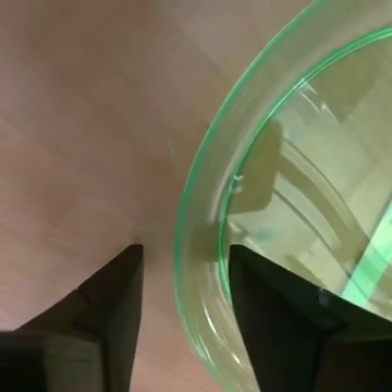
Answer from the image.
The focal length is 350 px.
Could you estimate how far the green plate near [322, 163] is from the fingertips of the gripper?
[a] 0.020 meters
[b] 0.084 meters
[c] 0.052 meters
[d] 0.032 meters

c

